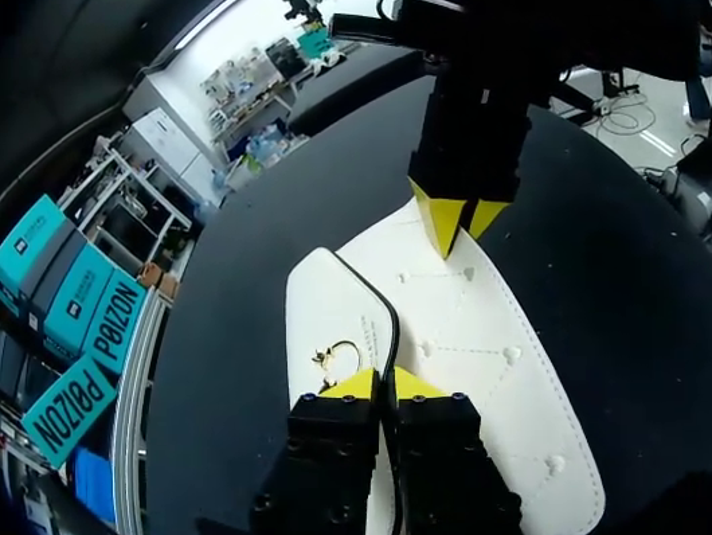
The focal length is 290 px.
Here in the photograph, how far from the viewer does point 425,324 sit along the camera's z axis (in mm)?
127

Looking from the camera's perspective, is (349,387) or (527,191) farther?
(527,191)

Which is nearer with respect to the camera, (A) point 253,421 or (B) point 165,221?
(A) point 253,421

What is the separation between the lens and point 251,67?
3726mm

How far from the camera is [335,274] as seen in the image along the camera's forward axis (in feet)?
0.569

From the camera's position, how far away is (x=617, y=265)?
12.1 cm

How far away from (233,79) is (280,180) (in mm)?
4935

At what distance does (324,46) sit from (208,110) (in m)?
2.283

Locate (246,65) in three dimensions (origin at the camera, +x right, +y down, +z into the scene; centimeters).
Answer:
(-195.4, -340.2, 367.3)

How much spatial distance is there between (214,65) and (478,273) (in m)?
5.497

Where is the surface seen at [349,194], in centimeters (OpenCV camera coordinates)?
(-0.8, -8.8, 33.5)

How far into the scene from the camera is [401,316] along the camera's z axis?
0.138 metres

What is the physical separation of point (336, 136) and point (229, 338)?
401mm

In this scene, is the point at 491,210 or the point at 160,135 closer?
the point at 491,210

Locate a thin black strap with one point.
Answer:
(396, 332)

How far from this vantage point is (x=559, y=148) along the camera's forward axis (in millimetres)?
197

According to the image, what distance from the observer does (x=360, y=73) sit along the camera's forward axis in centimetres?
86.3

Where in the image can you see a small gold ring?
[337, 354]

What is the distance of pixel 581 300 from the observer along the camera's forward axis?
0.128m
